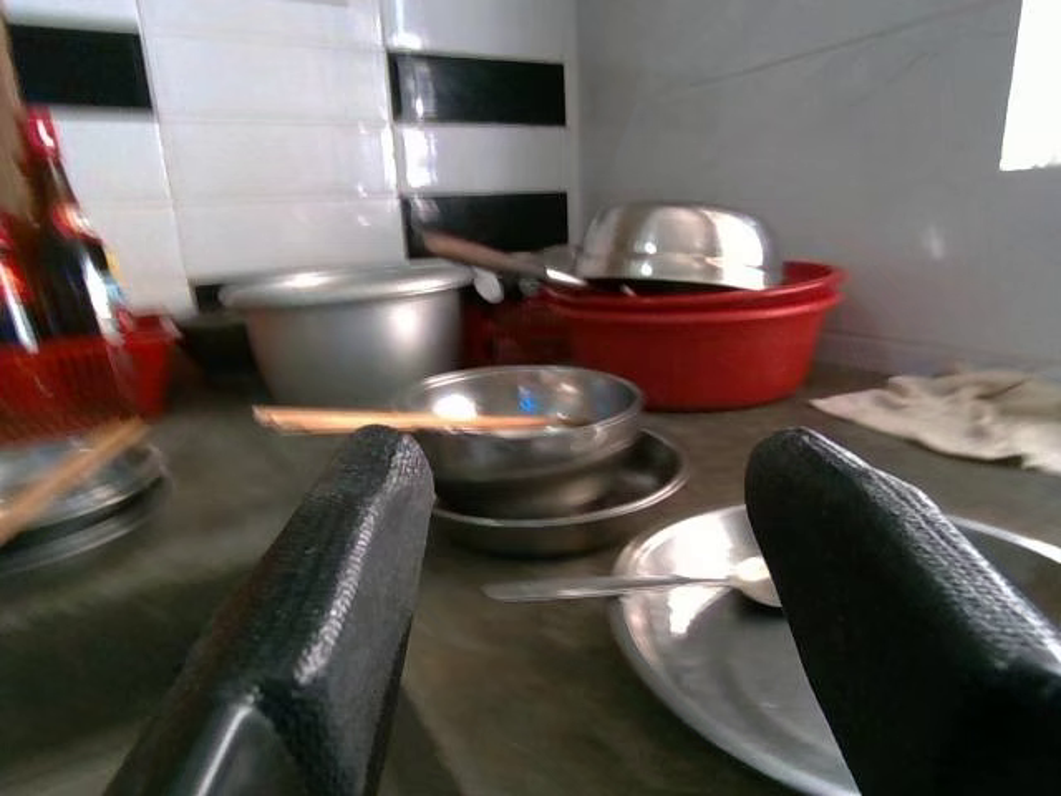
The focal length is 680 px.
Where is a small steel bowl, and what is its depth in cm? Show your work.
Location: (642, 241)
Edge pixels: (585, 238), (774, 250)
Size in the image = √((774 − 585)² + (250 − 238)²) = 189 px
Actual size ≈ 17.1 cm
Distance = focal length × actual size ÷ size in the image = 680 × 17.1 ÷ 189 = 61.5 cm
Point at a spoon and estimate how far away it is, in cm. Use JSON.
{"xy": [750, 576], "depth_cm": 30.9}
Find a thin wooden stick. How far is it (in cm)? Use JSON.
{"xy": [111, 438], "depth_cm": 43.3}
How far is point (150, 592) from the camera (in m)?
0.351
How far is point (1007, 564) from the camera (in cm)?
27.5
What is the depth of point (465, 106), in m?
0.954
